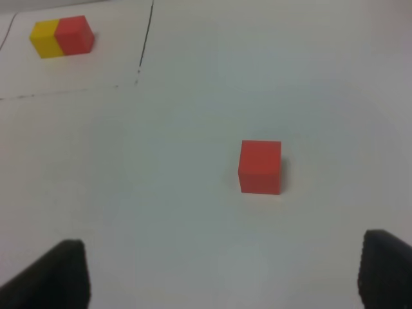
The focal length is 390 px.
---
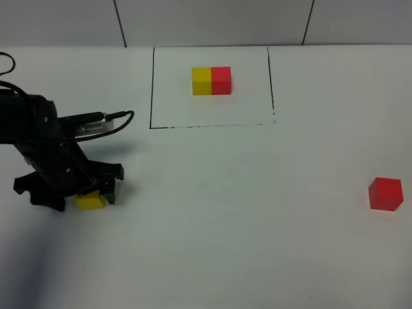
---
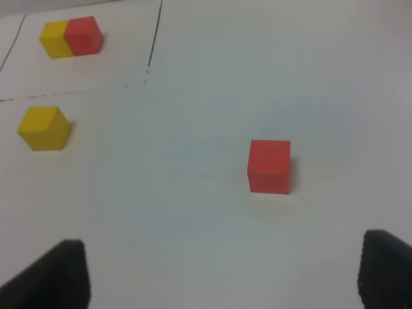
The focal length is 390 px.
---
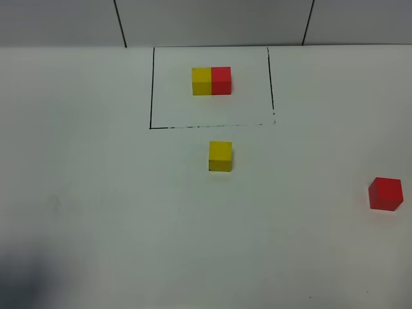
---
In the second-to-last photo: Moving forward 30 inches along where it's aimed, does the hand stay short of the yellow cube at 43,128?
nope
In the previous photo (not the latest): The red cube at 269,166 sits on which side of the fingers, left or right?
Looks like right.
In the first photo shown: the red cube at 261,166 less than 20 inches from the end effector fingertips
yep
